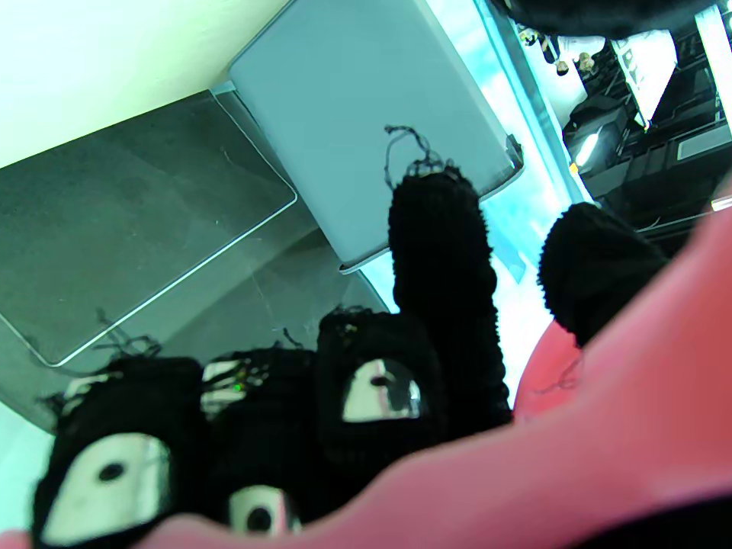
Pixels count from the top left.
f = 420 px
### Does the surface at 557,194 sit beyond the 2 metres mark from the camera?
no

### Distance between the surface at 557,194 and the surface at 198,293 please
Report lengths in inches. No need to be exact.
roughly 35 inches

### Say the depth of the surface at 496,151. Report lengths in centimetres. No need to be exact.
roughly 37 centimetres

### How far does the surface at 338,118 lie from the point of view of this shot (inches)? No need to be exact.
roughly 16 inches

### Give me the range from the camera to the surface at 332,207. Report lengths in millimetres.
roughly 465 millimetres

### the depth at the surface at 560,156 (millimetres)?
roughly 1026 millimetres

